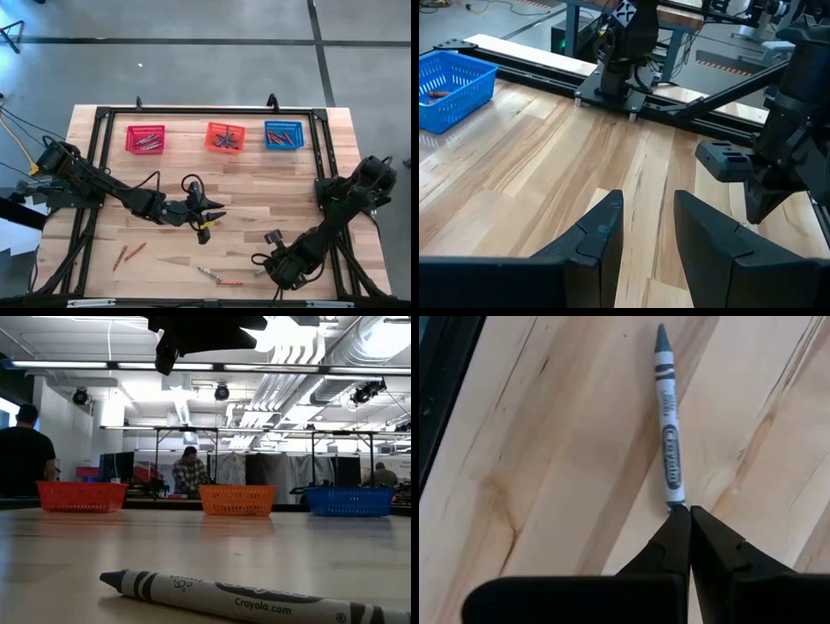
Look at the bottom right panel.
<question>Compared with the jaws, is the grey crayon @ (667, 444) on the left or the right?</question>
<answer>left</answer>
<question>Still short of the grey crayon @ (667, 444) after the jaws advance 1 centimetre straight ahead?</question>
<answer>yes</answer>
